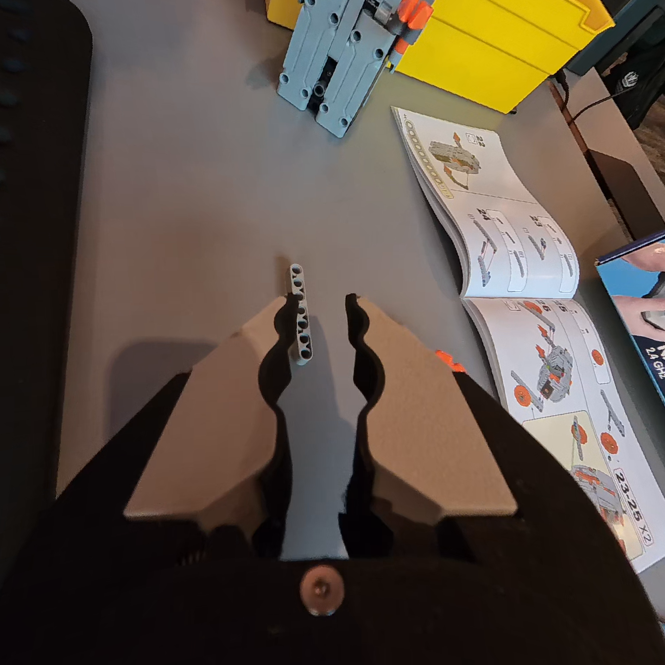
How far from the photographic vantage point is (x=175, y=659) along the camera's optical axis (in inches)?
1.74

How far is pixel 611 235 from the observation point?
39.5 cm

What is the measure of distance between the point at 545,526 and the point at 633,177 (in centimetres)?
60.3

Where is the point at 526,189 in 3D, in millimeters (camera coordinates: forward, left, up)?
(343, -176, 131)

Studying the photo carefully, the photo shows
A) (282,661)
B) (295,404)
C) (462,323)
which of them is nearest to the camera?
(282,661)

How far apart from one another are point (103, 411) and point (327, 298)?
0.399ft

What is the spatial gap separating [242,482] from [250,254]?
154 mm

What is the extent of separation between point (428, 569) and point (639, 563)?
272mm

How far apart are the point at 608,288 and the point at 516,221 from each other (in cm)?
9.3

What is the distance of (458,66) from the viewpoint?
33.8 cm

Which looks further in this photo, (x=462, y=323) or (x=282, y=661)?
(x=462, y=323)

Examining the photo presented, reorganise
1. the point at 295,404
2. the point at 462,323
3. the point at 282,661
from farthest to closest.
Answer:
the point at 462,323 → the point at 295,404 → the point at 282,661

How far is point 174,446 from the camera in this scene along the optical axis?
0.075 metres

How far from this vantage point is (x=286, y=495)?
0.161 m

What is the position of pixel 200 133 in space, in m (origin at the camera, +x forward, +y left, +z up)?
(0.220, 0.079, 0.118)

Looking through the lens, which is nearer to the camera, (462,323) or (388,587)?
(388,587)

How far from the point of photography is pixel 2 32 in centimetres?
16.9

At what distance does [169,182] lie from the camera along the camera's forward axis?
19.9 cm

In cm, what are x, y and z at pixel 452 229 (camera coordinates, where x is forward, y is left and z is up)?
(26.5, -8.4, 7.3)

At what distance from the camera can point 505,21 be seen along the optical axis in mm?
303

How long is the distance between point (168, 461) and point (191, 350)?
0.105m

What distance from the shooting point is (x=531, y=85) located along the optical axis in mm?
365
